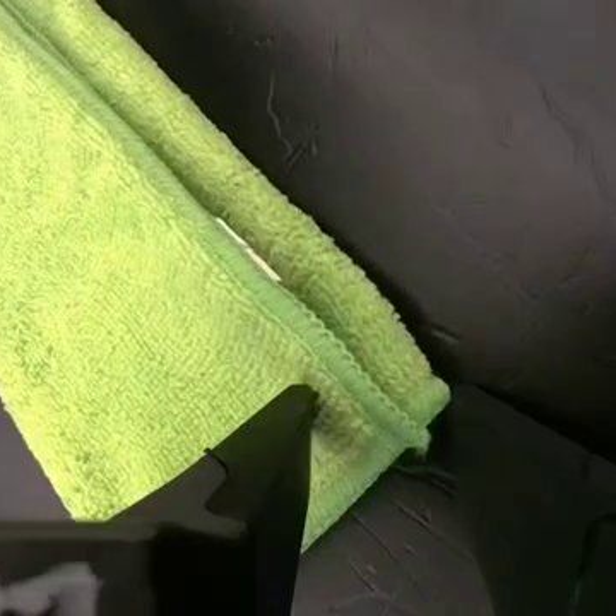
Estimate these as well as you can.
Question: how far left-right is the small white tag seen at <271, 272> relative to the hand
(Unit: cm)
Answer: Roughly 2.2cm to the left for the small white tag seen at <271, 272>.

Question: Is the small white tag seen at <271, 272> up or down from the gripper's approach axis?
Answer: To aim directly at the small white tag seen at <271, 272>, the end effector must shift, in its own frame, up.

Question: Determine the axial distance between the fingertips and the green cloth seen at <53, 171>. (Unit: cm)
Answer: The green cloth seen at <53, 171> is 5.2cm ahead.

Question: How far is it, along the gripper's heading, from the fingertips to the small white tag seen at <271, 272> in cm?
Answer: 1.9cm forward.

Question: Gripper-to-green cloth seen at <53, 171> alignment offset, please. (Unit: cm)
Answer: Adjust 8.1cm to the left and 3.9cm up.

